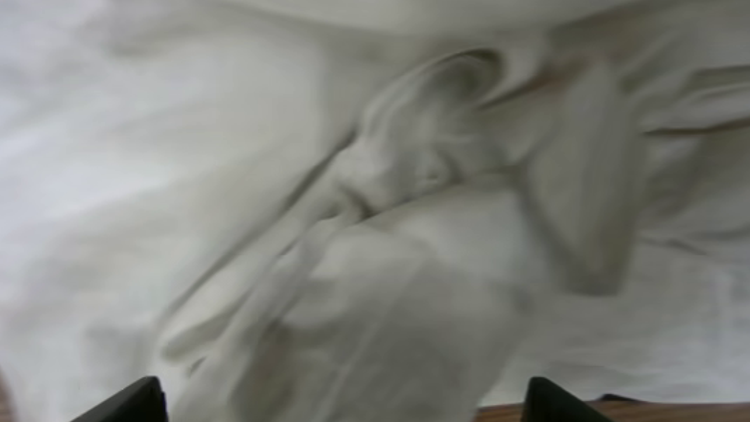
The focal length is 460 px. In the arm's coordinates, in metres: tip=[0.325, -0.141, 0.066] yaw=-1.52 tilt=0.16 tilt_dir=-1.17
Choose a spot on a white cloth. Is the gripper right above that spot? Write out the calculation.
White cloth: at (342, 203)
Spot straight below the gripper: (315, 249)
Gap right in the image ≈ 0.010 m
Gap up in the image ≈ 0.018 m
Image right, in the arm's axes = (cos(yaw), sin(yaw)) = (cos(-1.52), sin(-1.52)) = (0.051, -0.999)
Image up, in the arm's axes = (-sin(yaw), cos(yaw)) = (0.999, 0.051)
Move = gap right × image right + gap up × image up = 0.010 × (0.051, -0.999) + 0.018 × (0.999, 0.051) = (0.018, -0.009) m
Target = tip + move = (0.325, -0.141) + (0.018, -0.009) = (0.343, -0.150) m
Length of the move = √(0.018² + (-0.009)²) = 0.02012 m
Lined up (within 0.02 m)? 0.02012 ≥ 0.02, so no
